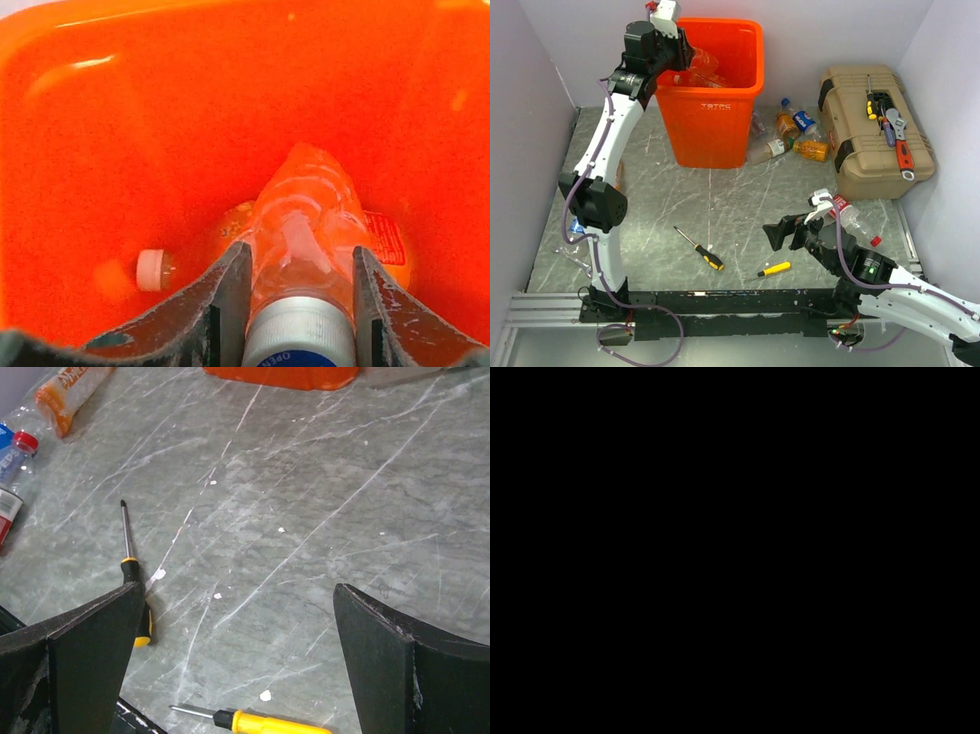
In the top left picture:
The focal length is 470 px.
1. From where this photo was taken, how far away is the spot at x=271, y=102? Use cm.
28.5cm
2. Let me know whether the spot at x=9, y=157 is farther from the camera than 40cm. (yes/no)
no
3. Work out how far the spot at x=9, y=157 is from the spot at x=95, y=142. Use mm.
69mm
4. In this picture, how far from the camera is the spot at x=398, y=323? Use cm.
8.3cm
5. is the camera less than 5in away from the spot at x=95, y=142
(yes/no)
no
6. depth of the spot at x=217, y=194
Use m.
0.337m
